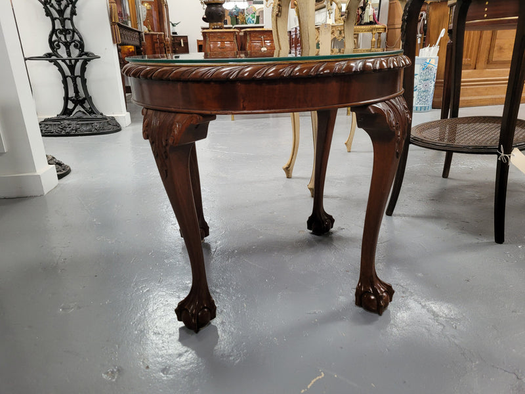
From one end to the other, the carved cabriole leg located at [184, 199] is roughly 16.2 inches.
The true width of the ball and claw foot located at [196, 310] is 2.9 inches.
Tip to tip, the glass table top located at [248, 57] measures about 19.8 inches.
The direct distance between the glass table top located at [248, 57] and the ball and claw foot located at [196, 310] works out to 20.4 inches.
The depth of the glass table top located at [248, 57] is 34.8 inches.
